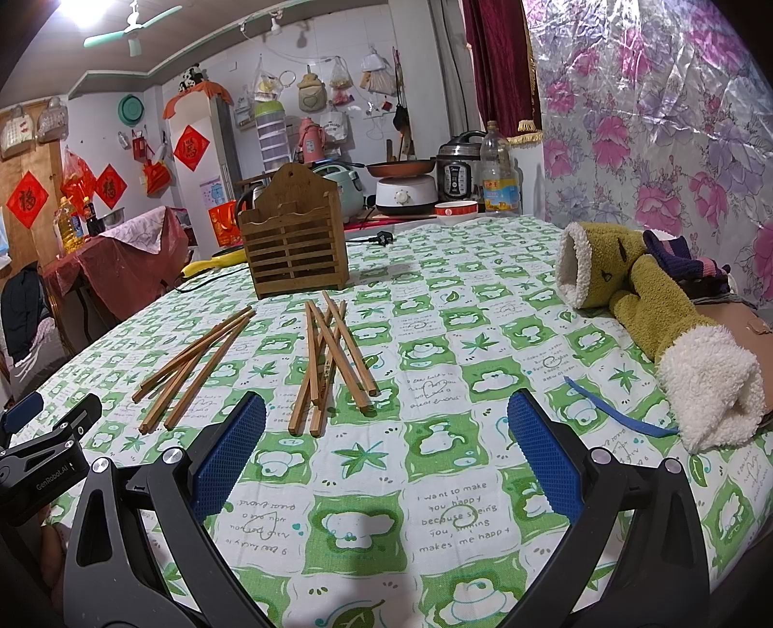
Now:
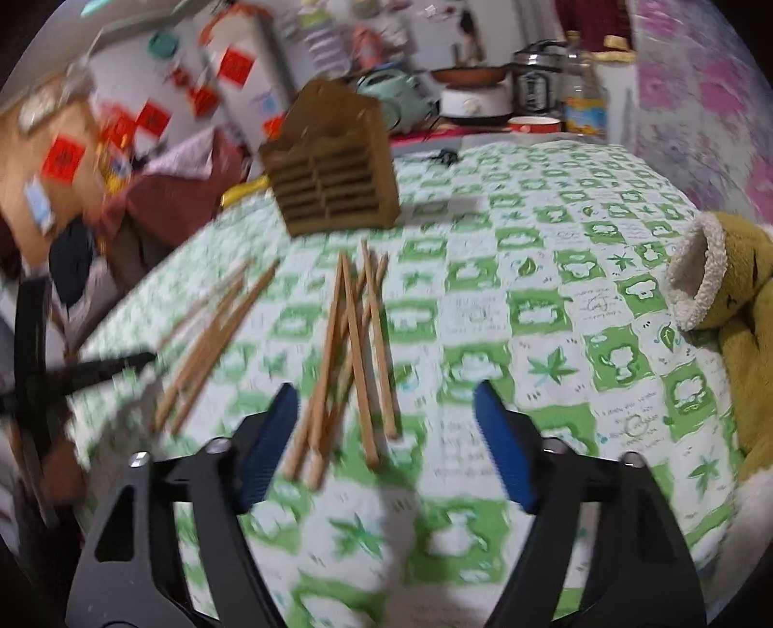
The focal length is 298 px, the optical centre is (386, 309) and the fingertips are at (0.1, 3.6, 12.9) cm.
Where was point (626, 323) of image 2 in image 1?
[531, 314]
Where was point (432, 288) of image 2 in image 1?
[383, 315]
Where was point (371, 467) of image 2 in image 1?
[361, 411]
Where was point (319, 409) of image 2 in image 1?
[315, 381]
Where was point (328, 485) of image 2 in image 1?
[327, 430]
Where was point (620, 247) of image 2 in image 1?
[524, 278]
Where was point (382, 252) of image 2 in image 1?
[340, 300]
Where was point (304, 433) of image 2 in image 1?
[303, 397]
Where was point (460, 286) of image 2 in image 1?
[404, 312]
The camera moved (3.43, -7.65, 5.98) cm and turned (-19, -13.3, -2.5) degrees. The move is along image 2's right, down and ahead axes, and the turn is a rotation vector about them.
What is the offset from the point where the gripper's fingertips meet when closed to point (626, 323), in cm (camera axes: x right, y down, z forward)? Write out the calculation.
In image 1: (531, 314)
Lens distortion: noticeable, but triangulation still works here
Without the rotation = (531, 314) rotated by (19, 13.3, 2.5) degrees = (643, 213)
Shift in y = 213 − 323 = -110 px
Pixels from centre = 213 − 309 = -96 px
Depth = (focal length × move down − pixels from centre × move ahead) ÷ shift = (298 × (-7.65) − (-96) × 5.98) ÷ (-110) = (-2279.7 − (-574.08)) ÷ (-110) = -1705.62 ÷ (-110) = 15.5 cm
Right of the camera ≈ 16.5 cm
Down from the camera ≈ 1.0 cm
Offset = (right, down, depth) − fingertips = (16.5, 1.0, 15.5) − (0.1, 3.6, 12.9) = (16.4, -2.6, 2.6) cm
If I closed now, would that point be between the fingertips? no
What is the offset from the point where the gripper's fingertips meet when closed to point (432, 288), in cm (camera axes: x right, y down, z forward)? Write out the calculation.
In image 1: (383, 315)
Lens distortion: small
Without the rotation = (383, 315) rotated by (19, 13.3, 2.5) degrees = (458, 213)
Shift in y = 213 − 288 = -75 px
Pixels from centre = 213 − 309 = -96 px
Depth = (focal length × move down − pixels from centre × move ahead) ÷ shift = (298 × (-7.65) − (-96) × 5.98) ÷ (-75) = (-2279.7 − (-574.08)) ÷ (-75) = -1705.62 ÷ (-75) = 22.7 cm
Right of the camera = (x − centre x) × depth ÷ focal length = (432 − 386) × 22.7 ÷ 298 = 3.5 cm
Down from the camera = (y − centre y) × depth ÷ focal length = (288 − 309) × 22.7 ÷ 298 = -1.6 cm
Offset = (right, down, depth) − fingertips = (3.5, -1.6, 22.7) − (0.1, 3.6, 12.9) = (3.4, -5.2, 9.8) cm
If I closed now, would that point be between the fingertips? no
